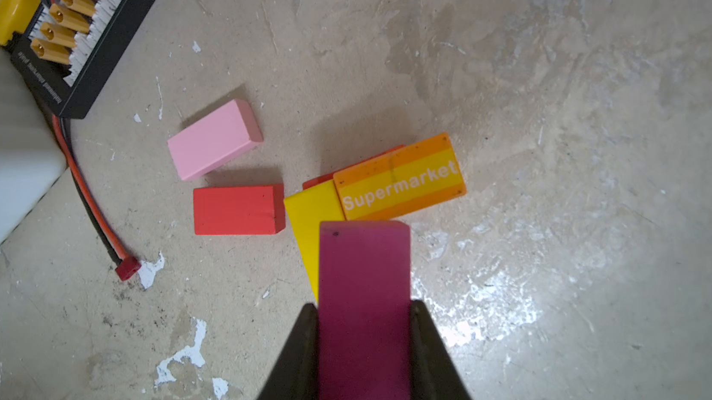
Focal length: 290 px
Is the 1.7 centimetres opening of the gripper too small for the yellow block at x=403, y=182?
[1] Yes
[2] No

1

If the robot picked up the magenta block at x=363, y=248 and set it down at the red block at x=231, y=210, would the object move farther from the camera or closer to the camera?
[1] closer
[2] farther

2

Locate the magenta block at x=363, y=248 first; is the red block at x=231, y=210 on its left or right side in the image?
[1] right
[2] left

2

